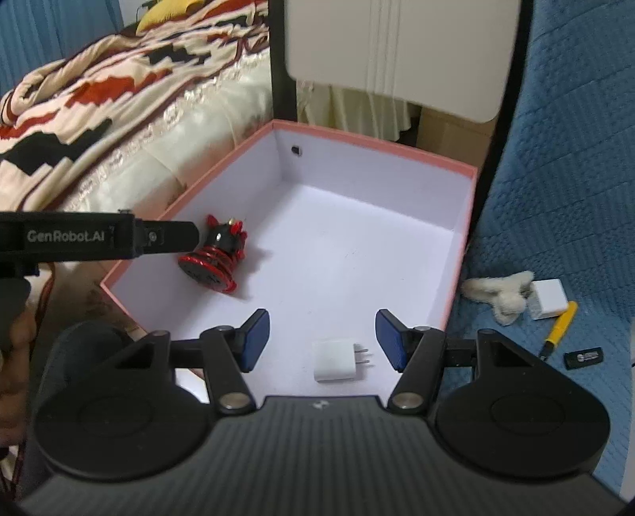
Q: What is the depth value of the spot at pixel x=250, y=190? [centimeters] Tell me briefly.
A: The camera sees the spot at pixel x=250, y=190 at a depth of 44.4 centimeters.
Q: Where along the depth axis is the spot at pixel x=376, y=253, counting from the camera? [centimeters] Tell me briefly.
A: The depth of the spot at pixel x=376, y=253 is 40.4 centimeters.
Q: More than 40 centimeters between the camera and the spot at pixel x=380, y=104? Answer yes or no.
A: Yes
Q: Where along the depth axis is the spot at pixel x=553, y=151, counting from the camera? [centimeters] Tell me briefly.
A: The distance from the camera to the spot at pixel x=553, y=151 is 21.9 centimeters.
